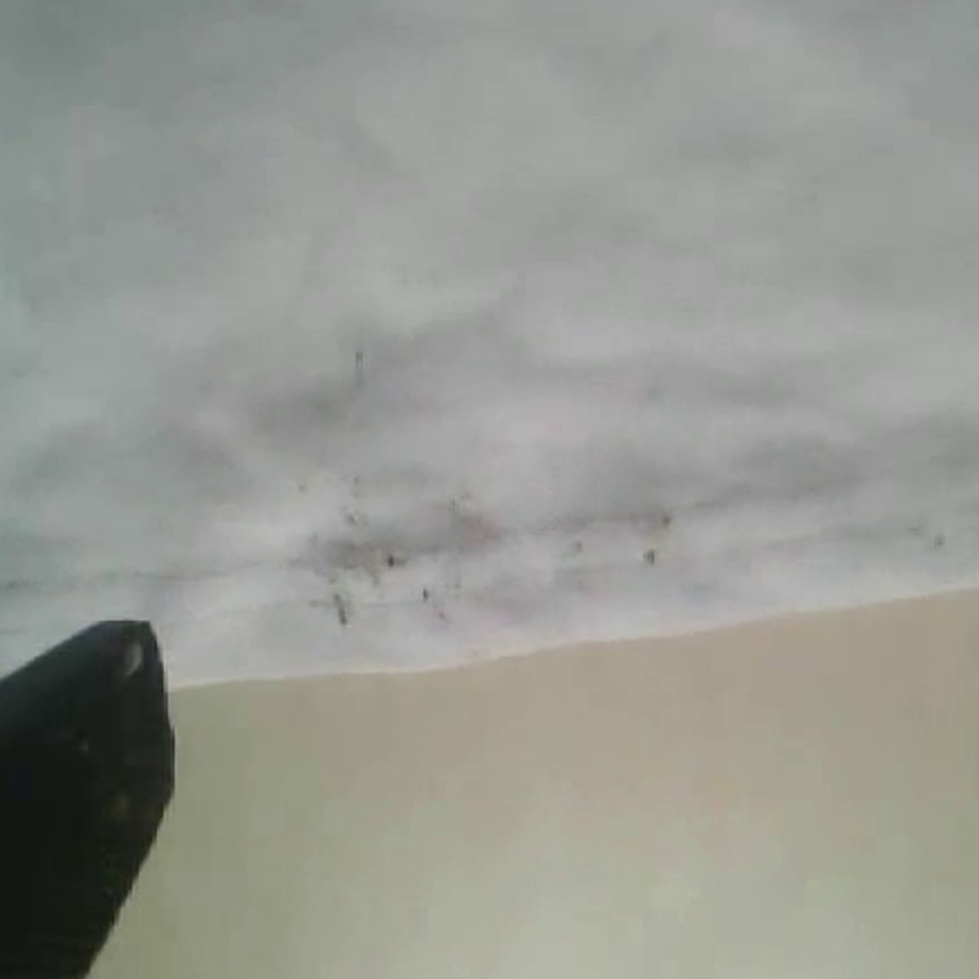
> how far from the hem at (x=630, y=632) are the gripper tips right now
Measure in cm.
5.4 cm
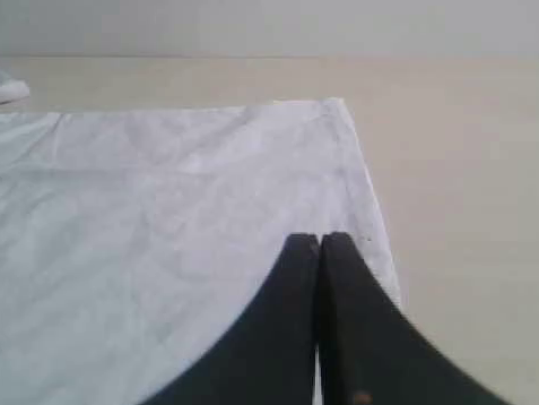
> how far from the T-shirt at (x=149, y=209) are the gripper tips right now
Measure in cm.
33.1 cm
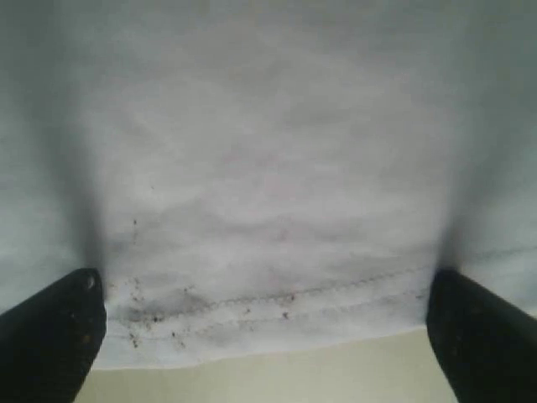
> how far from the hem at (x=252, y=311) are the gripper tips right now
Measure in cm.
1.0 cm
